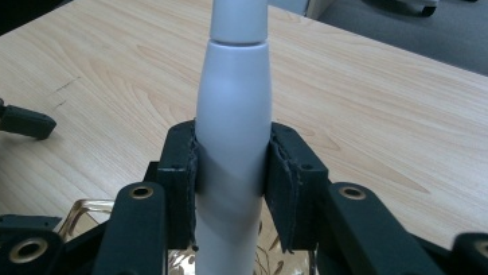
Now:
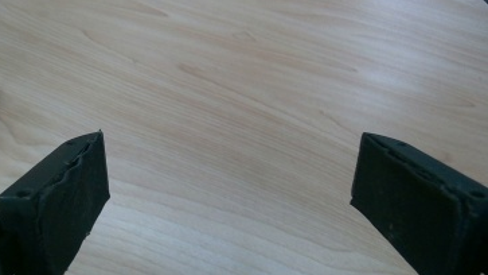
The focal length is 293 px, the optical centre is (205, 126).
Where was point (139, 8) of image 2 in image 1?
[389, 175]
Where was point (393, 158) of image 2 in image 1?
on the gripper
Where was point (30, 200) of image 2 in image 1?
on the gripper
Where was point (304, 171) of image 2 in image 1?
out of view
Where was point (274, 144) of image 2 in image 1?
out of view
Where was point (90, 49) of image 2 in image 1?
hidden
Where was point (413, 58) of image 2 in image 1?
out of view
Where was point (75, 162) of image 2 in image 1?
on the gripper
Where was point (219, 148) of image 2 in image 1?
out of view
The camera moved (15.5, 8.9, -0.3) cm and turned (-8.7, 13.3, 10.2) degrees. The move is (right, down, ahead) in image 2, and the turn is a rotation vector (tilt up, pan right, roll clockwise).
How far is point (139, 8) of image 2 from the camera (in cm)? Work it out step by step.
Same point in image 1: (389, 175)
Lens distortion: small
Without the rotation = (389, 175) rotated by (8.7, -13.3, -10.2) degrees = (306, 103)
Parallax in x = 306 - 139 = 167 px
Pixels from centre = 306 - 205 = 101 px
Depth = (focal length × move right - pixels from centre × move ahead) / parallax = (293 × 15.5 - 101 × (-0.3)) / 167 = (4541.5 - (-30.3)) / 167 = 4571.8 / 167 = 27.4 cm
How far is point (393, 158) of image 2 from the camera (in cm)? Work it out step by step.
Same point in image 1: it moves with the camera, so can't triangulate
Estimated depth ≈ 7.5 cm
